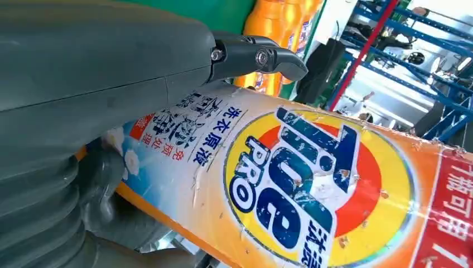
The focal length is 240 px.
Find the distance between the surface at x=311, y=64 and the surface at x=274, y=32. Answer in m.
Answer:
0.596 metres
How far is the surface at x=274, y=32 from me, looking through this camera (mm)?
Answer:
427 millimetres
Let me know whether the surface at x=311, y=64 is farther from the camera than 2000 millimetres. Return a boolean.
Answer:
False
